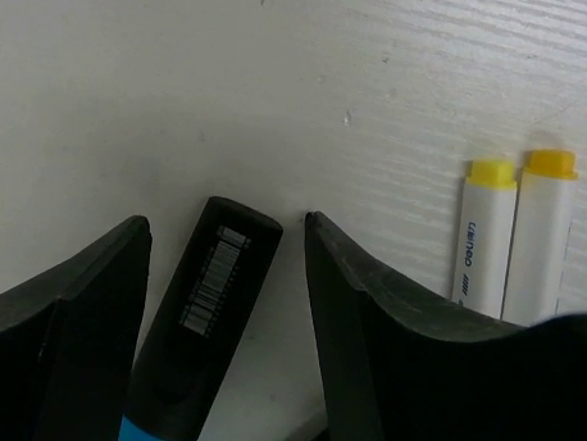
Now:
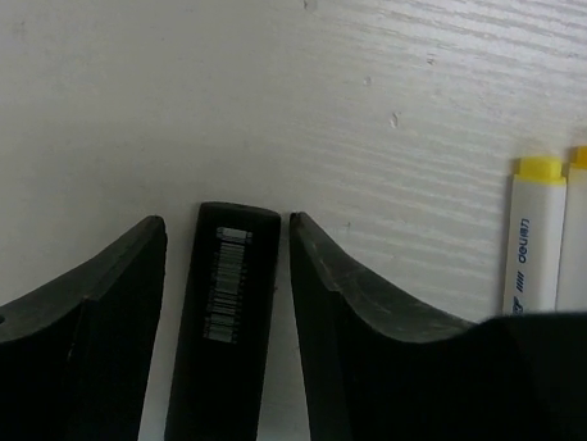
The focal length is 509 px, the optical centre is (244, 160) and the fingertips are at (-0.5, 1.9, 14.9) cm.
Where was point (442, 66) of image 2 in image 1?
[397, 64]
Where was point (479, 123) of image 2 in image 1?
[434, 124]
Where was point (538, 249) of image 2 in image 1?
[484, 253]
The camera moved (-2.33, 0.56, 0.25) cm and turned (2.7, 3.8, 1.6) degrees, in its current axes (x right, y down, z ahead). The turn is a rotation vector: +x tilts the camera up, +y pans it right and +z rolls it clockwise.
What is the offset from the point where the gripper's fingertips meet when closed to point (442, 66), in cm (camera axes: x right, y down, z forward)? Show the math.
Match in image 1: (397, 64)
Lens distortion: small
Without the rotation = (397, 64) rotated by (-2.7, -3.8, -1.6) degrees = (358, 86)
Parallax in x = 358 - 442 = -84 px
Pixels from centre = 358 - 244 = 114 px
Depth = (focal length · move right - pixels from centre · move ahead) / parallax = (509 · (-2.33) - 114 · 0.25) / (-84) = (-1185.97 - 28.5) / (-84) = -1214.47 / (-84) = 14.5 cm
Right of the camera = (x - centre x) · depth / focal length = (442 - 244) · 14.5 / 509 = 5.6 cm
Down from the camera = (y - centre y) · depth / focal length = (66 - 160) · 14.5 / 509 = -2.7 cm
Offset = (right, down, depth) - fingertips = (5.6, -2.7, 14.5) - (-0.5, 1.9, 14.9) = (6.1, -4.6, -0.4) cm
Between the fingers? no
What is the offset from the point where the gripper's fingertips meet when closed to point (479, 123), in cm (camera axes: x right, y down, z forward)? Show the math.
Match in image 1: (434, 124)
Lens distortion: small
Without the rotation = (434, 124) rotated by (-2.7, -3.8, -1.6) degrees = (395, 144)
Parallax in x = 395 - 479 = -84 px
Pixels from centre = 395 - 244 = 151 px
Depth = (focal length · move right - pixels from centre · move ahead) / parallax = (509 · (-2.33) - 151 · 0.25) / (-84) = (-1185.97 - 37.75) / (-84) = -1223.72 / (-84) = 14.6 cm
Right of the camera = (x - centre x) · depth / focal length = (479 - 244) · 14.6 / 509 = 6.7 cm
Down from the camera = (y - centre y) · depth / focal length = (123 - 160) · 14.6 / 509 = -1.1 cm
Offset = (right, down, depth) - fingertips = (6.7, -1.1, 14.6) - (-0.5, 1.9, 14.9) = (7.2, -3.0, -0.3) cm
Between the fingers? no
